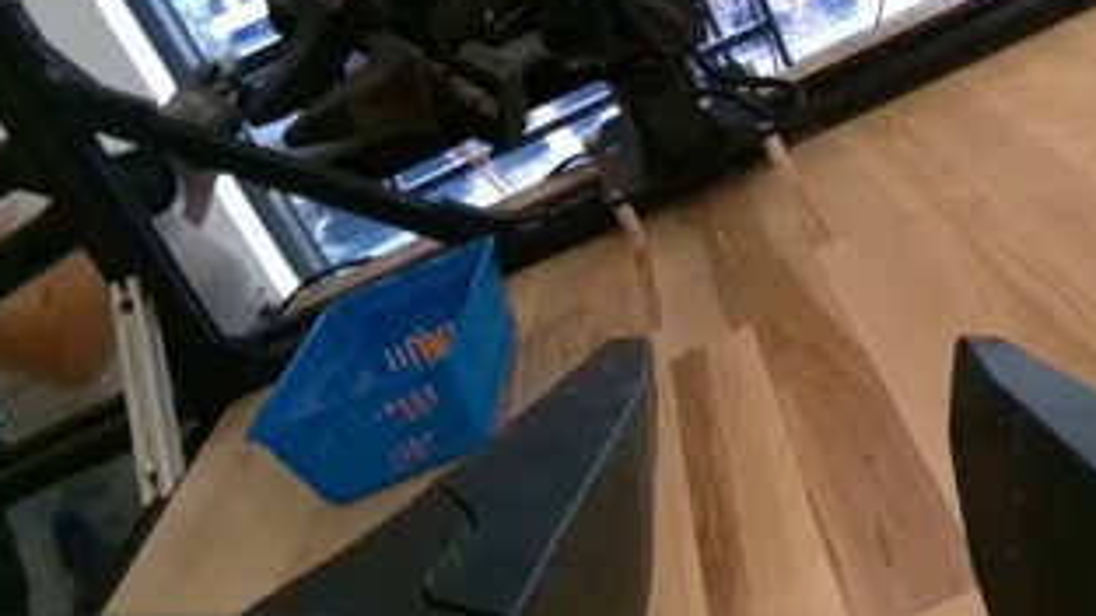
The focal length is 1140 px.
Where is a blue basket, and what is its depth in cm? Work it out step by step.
Position in the image: (383, 404)
Endpoints: (255, 438), (513, 329)
Apparent span = √((513 − 255)² + (438 − 329)²) = 280 px
Real span ≈ 14.2 cm
Distance from the camera = focal length × real span / apparent span = 1140 × 14.2 / 280 = 57.8 cm
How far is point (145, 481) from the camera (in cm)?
68.0
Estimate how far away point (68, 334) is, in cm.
82.3
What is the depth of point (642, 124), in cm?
75.9
